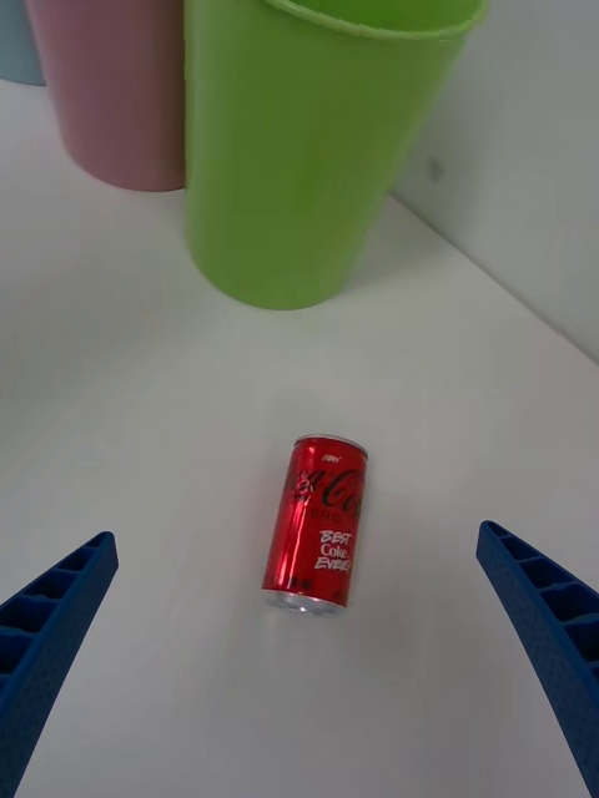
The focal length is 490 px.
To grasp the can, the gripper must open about 5.1 centimeters.
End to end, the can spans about 10.2 centimeters.
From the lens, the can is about 28.9 centimeters away.
